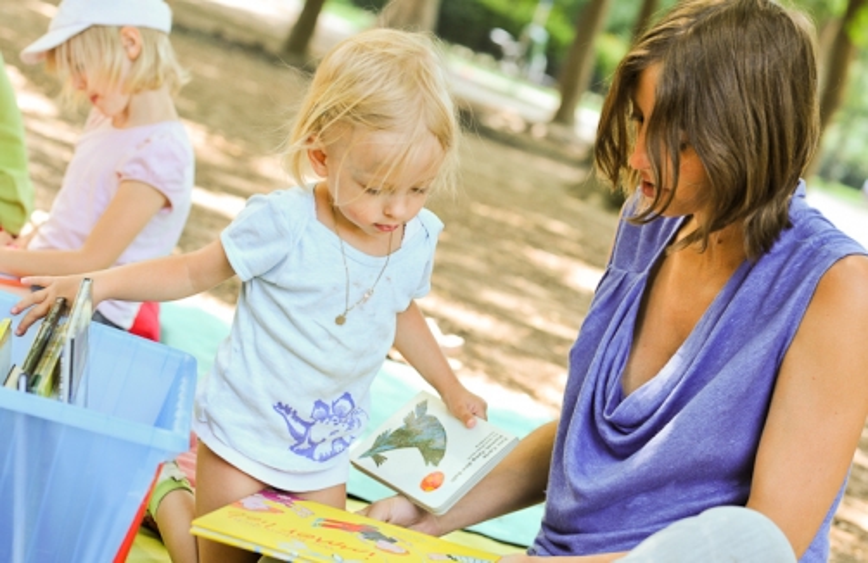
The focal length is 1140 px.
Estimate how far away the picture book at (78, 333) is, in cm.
163.9
